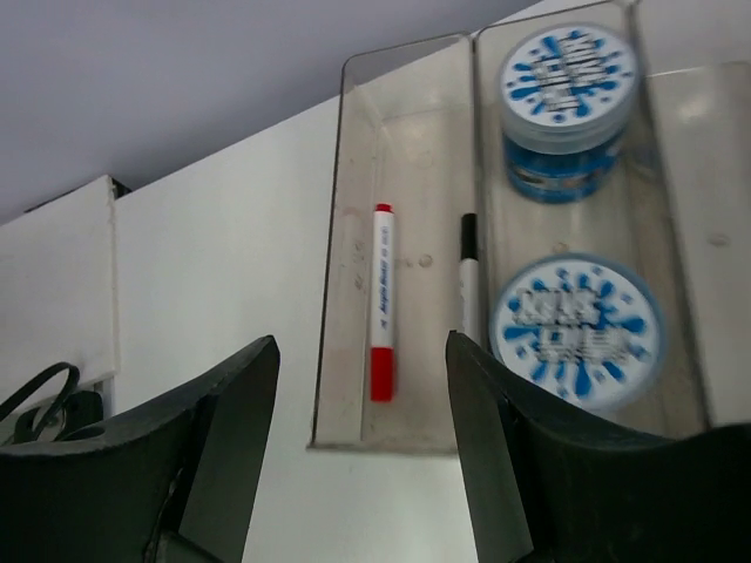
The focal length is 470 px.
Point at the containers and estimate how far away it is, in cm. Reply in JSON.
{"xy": [342, 235], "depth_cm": 25.7}
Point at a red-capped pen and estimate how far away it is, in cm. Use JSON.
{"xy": [381, 303], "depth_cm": 28.2}
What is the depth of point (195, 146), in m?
0.400
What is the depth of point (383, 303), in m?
0.282
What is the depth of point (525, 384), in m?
0.099
